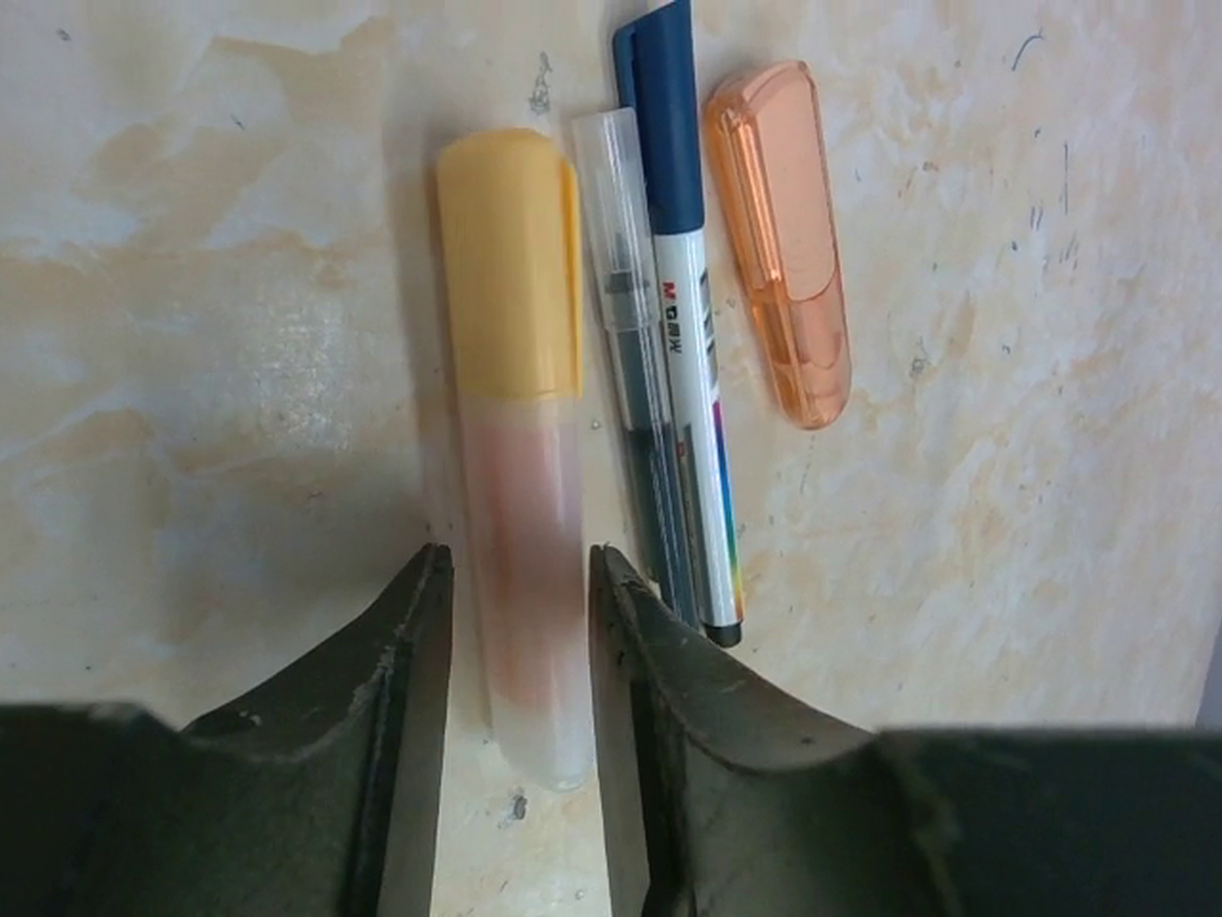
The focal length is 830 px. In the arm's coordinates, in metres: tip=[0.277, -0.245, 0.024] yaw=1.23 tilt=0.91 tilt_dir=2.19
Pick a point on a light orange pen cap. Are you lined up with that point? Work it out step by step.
Light orange pen cap: at (760, 115)
Spot straight below the gripper: (519, 566)
Gap right in the picture ~ 0.056 m
Gap up in the picture ~ 0.084 m
Picture right, in the arm's axes = (cos(yaw), sin(yaw)) = (cos(1.23), sin(1.23)) = (0.334, 0.942)
Picture up, in the arm's axes = (-sin(yaw), cos(yaw)) = (-0.942, 0.334)
Move = gap right * picture right + gap up * picture up = 0.056 * (0.334, 0.942) + 0.084 * (-0.942, 0.334) = (-0.060, 0.081) m
Target = tip + move = (0.277, -0.245) + (-0.060, 0.081) = (0.217, -0.164) m
Length of the move = sqrt((-0.060)**2 + 0.081**2) = 0.101 m
Lined up (within 0.02 m)? 0.101 >= 0.02, so no
